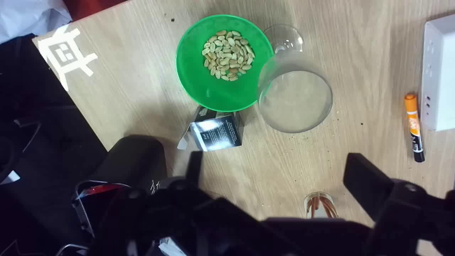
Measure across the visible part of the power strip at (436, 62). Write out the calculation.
True size ~ 18.0 cm
Edges: (436, 19), (436, 131)
Size in the image = 131 - 19 = 112 px
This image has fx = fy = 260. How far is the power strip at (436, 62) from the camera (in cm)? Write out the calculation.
Depth = focal length * true size / size in the image = 260 * 18.0 / 112 = 41.8 cm
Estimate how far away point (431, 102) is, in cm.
44.0
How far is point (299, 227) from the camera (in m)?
0.093
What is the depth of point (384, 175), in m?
0.129
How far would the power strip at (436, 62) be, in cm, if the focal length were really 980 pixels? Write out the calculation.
Depth = focal length * true size / size in the image = 980 * 18.0 / 112 = 157.5 cm
